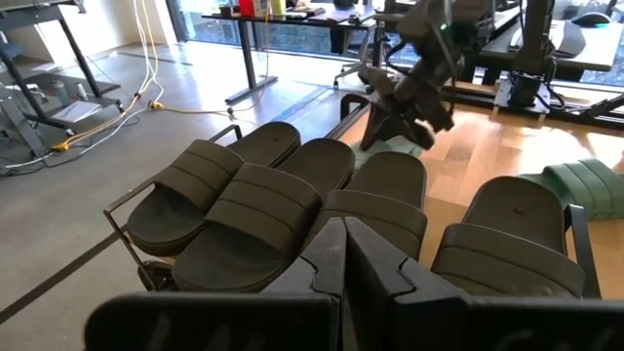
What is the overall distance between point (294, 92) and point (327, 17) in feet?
3.369

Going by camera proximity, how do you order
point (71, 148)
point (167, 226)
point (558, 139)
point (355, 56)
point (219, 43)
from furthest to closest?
point (219, 43) → point (355, 56) → point (71, 148) → point (558, 139) → point (167, 226)

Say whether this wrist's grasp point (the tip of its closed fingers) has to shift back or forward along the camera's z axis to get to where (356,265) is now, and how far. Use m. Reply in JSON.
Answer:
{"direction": "back", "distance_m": 0.027}

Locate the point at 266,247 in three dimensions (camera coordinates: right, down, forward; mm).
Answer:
(-44, 62, 285)

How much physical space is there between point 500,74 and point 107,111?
312.3 cm

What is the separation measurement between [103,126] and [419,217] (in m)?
3.125

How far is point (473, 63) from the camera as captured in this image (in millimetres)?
1107

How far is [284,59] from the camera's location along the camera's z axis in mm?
3716

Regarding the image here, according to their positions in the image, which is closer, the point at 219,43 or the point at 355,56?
the point at 355,56

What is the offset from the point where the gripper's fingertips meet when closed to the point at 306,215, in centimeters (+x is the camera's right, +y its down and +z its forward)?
(-1.8, 1.4, 17.5)

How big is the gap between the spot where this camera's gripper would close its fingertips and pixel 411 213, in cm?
15.4

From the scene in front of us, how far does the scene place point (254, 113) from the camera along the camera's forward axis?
282.6 cm

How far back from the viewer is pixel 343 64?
3464 millimetres

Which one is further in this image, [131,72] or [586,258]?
[131,72]

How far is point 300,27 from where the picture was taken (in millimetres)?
3528

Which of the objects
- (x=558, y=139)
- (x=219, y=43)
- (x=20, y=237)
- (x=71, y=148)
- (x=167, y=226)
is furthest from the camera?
(x=219, y=43)

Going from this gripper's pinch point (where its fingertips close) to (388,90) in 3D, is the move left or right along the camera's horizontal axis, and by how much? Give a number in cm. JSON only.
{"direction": "right", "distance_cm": 10.1}

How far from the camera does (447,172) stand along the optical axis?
2.052 feet

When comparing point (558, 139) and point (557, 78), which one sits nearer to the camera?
point (558, 139)

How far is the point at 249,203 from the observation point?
28.9 centimetres

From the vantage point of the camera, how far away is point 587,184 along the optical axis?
1.639 feet

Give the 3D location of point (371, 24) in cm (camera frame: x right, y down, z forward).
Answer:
(38.2, -103.1, 210.3)

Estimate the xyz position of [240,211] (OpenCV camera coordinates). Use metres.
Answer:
(-0.068, 0.029, 0.287)

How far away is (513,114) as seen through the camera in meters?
0.817

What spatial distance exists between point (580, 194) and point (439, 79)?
0.964ft

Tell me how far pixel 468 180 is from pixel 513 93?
39.3 cm

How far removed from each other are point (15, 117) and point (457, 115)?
2935 millimetres
